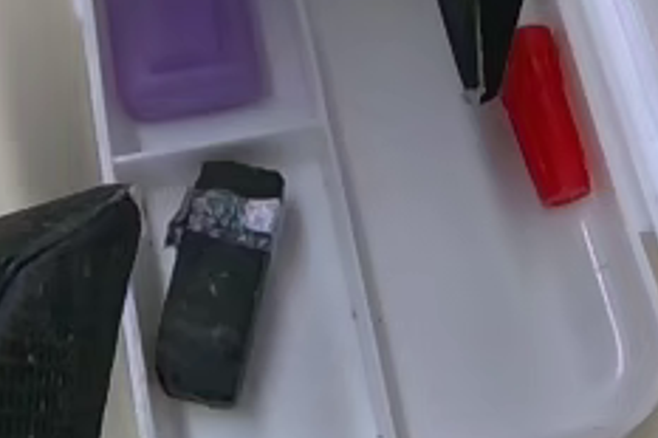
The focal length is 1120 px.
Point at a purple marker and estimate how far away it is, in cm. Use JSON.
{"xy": [187, 55], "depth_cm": 19.6}
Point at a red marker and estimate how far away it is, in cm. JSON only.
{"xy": [537, 108], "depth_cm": 21.1}
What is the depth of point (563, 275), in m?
0.20
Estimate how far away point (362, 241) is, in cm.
20.6
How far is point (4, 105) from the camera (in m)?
0.21
